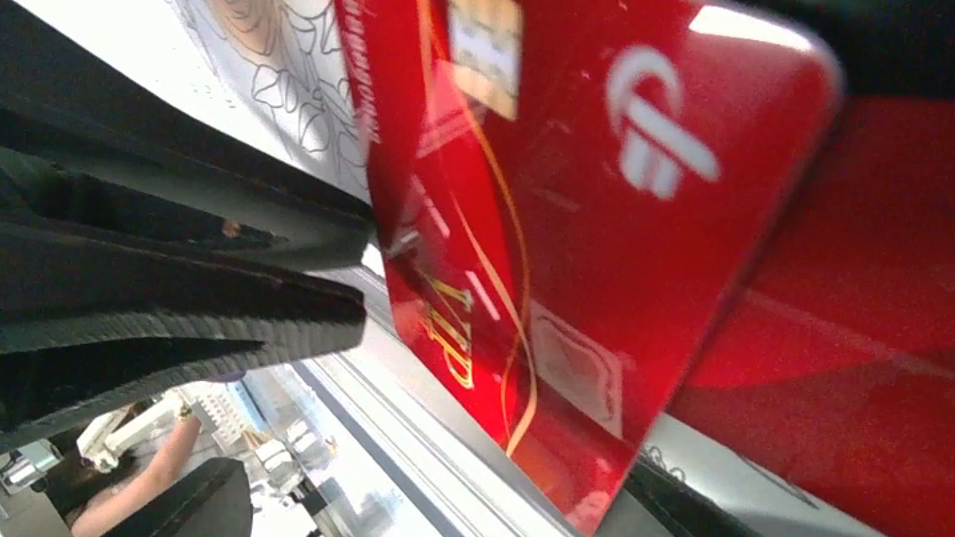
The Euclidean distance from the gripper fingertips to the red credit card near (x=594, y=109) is 7.1 cm.
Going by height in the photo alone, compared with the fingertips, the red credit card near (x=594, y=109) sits higher.
